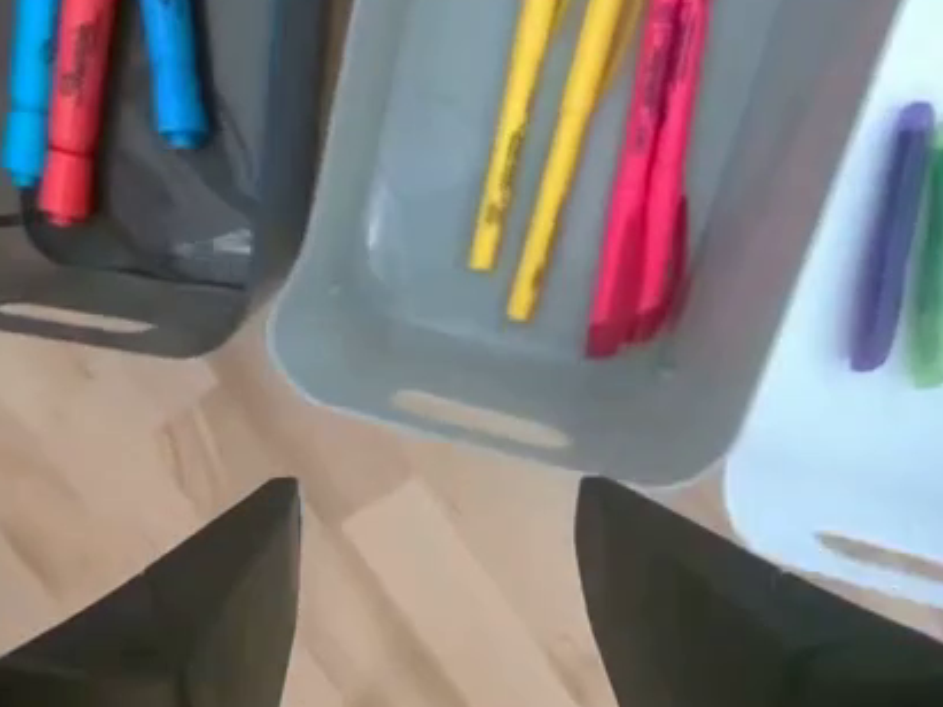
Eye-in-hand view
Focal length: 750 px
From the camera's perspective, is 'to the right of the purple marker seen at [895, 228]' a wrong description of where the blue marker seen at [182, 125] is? yes
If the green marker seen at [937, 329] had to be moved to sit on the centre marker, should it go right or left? left
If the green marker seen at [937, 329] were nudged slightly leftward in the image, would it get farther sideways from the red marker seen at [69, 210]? no
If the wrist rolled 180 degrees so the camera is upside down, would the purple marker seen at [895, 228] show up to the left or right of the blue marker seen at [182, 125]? left
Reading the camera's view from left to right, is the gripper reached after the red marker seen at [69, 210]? yes
